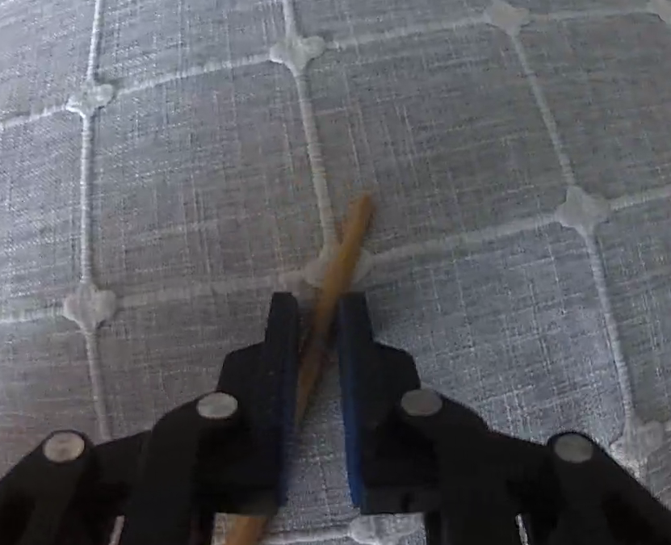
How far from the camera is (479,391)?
0.401ft

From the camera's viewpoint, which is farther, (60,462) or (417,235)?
(417,235)

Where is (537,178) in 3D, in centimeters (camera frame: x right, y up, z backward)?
(5.8, 2.5, -13.3)

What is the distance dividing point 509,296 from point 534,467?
0.061m

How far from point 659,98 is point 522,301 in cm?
8.9

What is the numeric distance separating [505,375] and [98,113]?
0.145 meters

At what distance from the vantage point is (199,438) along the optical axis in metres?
0.075

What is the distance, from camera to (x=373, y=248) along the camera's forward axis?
13.0cm

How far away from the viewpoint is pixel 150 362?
126mm

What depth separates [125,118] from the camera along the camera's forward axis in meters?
0.141

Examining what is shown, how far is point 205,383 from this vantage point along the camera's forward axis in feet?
0.410

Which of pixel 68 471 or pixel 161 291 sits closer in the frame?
pixel 68 471

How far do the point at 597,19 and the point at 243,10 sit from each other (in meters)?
0.127

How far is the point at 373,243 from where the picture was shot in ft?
0.427

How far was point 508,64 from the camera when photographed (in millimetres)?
140

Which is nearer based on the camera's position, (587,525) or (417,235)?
(587,525)

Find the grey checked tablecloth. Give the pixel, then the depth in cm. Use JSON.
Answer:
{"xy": [540, 129], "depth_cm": 13.5}

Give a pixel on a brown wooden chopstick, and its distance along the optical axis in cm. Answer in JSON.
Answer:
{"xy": [349, 248], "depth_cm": 13.0}

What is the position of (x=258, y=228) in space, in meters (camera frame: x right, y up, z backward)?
(-0.021, 0.012, -0.133)
